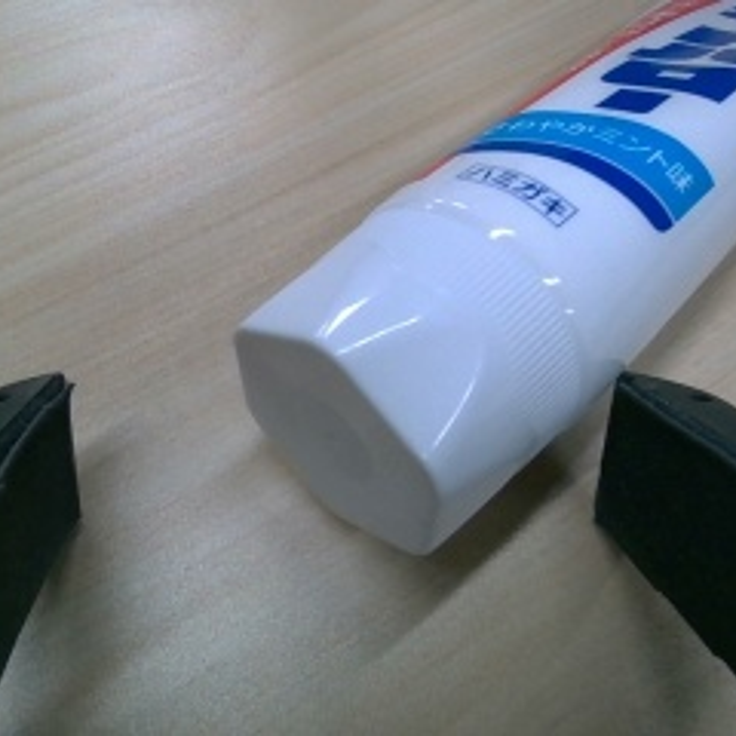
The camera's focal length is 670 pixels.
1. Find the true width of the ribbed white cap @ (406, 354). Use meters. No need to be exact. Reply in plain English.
The width across the ribbed white cap @ (406, 354) works out to 0.04 m.
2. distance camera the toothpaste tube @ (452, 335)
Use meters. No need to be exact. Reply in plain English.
The distance between the lens and the toothpaste tube @ (452, 335) is 0.08 m.
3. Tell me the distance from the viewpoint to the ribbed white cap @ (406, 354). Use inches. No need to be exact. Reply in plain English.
The camera is separated from the ribbed white cap @ (406, 354) by 3 in.
